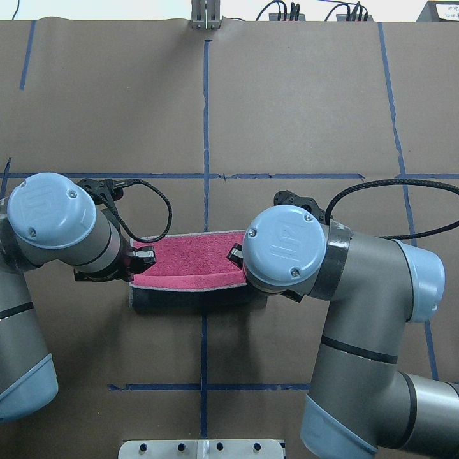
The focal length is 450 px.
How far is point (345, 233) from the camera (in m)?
0.449
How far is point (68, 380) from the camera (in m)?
0.759
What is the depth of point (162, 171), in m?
0.898
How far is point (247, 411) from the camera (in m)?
0.739
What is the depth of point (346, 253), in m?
0.431
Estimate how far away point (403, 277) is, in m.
0.423
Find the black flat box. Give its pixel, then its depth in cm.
(433, 11), 110.9 cm
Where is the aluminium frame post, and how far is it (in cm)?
(205, 14), 98.9 cm
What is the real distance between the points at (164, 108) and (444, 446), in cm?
77.5
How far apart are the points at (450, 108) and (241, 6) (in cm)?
59.8
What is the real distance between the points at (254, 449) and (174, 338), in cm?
22.0
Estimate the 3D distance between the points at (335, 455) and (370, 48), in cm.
90.5
